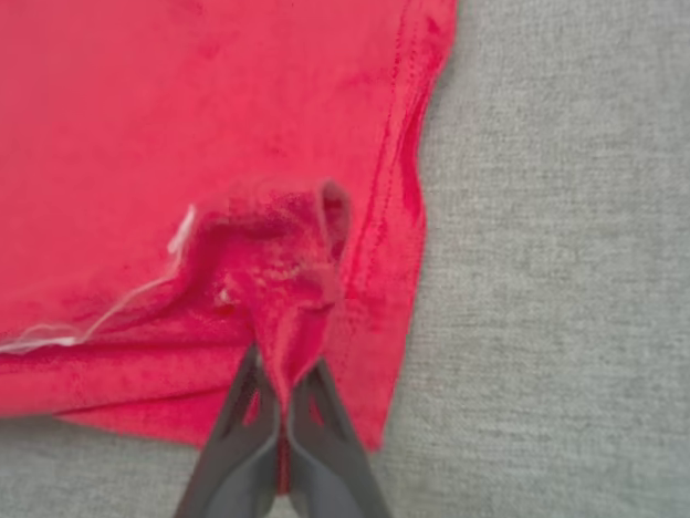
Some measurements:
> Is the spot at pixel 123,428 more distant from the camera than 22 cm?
Nope.
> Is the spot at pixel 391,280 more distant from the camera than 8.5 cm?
Yep.
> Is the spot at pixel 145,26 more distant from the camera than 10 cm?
Yep.
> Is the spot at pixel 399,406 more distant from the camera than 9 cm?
Yep.
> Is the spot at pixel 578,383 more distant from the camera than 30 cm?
Nope.
